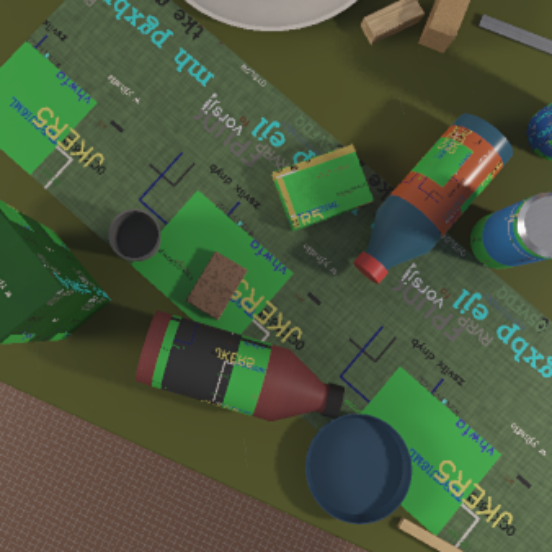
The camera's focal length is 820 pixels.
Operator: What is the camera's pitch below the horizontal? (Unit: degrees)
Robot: Roughly 85°.
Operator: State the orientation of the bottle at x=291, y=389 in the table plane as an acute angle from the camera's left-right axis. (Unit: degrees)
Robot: Roughly 16°.
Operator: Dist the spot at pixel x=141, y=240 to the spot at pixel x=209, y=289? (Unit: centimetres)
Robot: Roughly 8.0 cm.
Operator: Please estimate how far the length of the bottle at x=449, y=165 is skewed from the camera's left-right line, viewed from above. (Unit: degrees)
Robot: Roughly 48°.
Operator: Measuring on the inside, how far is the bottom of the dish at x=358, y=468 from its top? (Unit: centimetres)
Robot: Roughly 1.4 cm.
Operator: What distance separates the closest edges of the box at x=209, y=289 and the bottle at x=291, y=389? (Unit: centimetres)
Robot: Roughly 1.3 cm.
